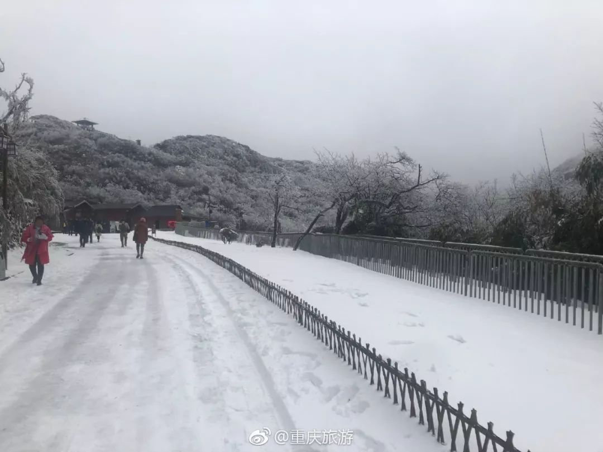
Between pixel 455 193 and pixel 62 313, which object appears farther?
pixel 455 193

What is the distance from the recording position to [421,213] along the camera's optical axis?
25.0 m

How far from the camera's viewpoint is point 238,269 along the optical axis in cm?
1388

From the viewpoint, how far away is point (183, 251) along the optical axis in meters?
25.3

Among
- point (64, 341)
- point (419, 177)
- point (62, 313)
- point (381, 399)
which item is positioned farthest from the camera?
point (419, 177)

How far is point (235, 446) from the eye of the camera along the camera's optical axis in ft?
13.0

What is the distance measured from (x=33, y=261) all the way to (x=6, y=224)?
3.92 metres

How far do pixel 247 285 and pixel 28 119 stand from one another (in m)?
18.2

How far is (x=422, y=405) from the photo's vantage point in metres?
4.62

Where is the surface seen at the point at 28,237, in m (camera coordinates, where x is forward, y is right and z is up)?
(11.32, -6.83, -0.29)

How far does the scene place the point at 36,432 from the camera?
4125 mm

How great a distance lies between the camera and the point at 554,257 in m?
10.4

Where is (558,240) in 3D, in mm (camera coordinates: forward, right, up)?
(12125, 6884, -381)

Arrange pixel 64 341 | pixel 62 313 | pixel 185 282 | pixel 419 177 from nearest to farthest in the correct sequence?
pixel 64 341 → pixel 62 313 → pixel 185 282 → pixel 419 177

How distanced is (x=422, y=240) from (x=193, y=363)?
10479 millimetres

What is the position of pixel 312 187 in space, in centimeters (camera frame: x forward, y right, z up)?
(2956, 71, 253)

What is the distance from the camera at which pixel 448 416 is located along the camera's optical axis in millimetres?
3695

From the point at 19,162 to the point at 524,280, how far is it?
1890 cm

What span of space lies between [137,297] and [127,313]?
1.72 m

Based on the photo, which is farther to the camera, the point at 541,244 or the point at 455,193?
the point at 455,193

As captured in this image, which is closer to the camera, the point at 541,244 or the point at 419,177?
the point at 541,244

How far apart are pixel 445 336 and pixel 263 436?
12.3ft

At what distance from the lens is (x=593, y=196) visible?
11359 mm
